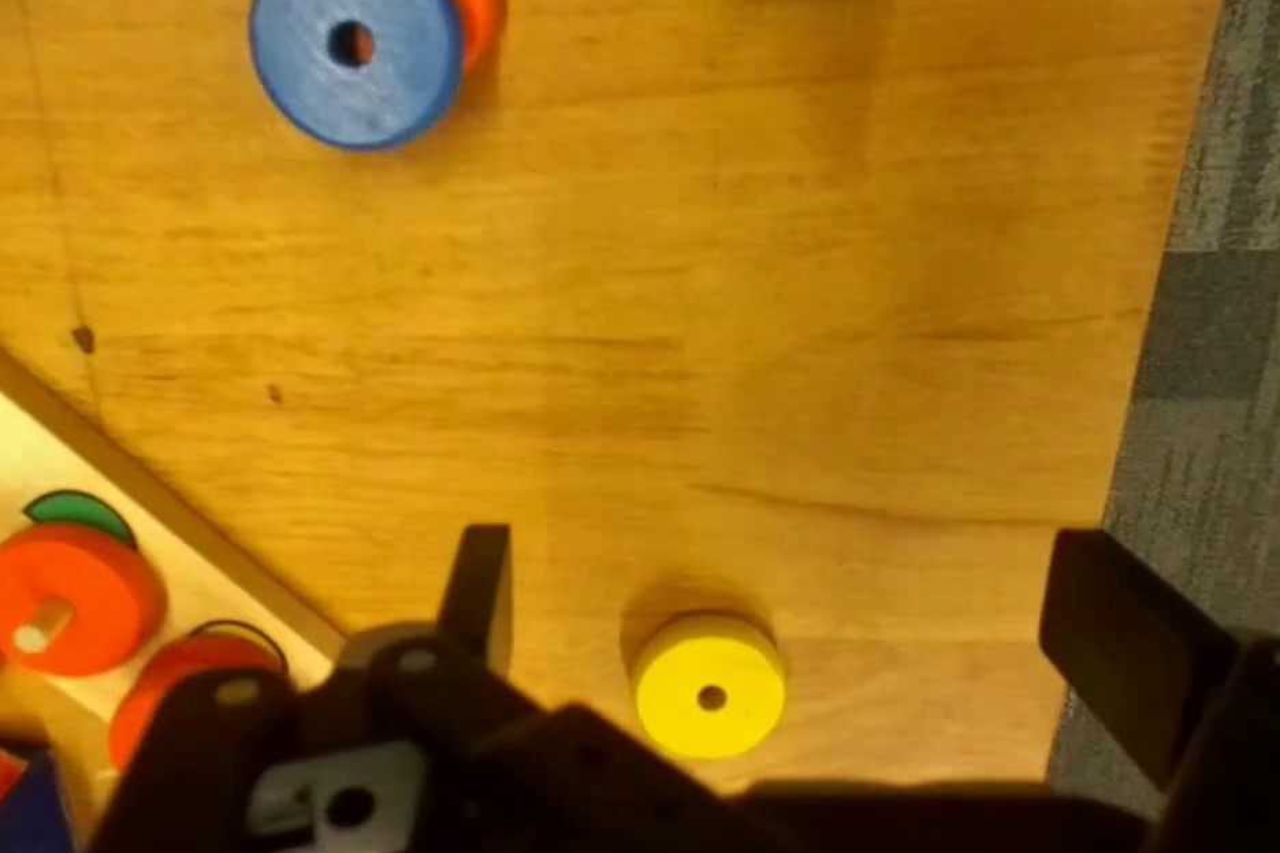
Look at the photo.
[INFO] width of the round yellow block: 37 mm
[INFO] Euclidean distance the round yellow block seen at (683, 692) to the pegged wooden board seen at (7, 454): 160 mm
